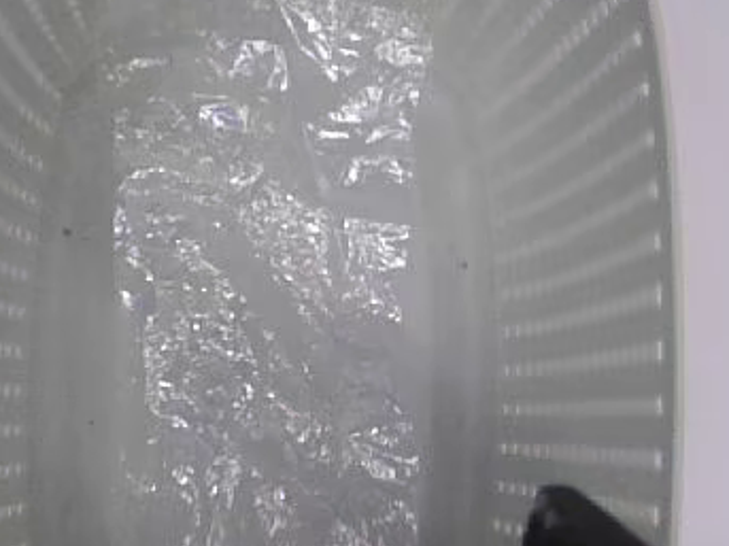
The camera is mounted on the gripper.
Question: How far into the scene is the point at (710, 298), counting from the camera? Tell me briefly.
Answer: Roughly 12.4 in from the viewpoint.

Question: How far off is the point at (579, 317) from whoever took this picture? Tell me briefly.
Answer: Roughly 10.8 in from the viewpoint.

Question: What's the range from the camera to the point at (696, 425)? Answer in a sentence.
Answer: The point at (696, 425) sits about 12.1 in away.

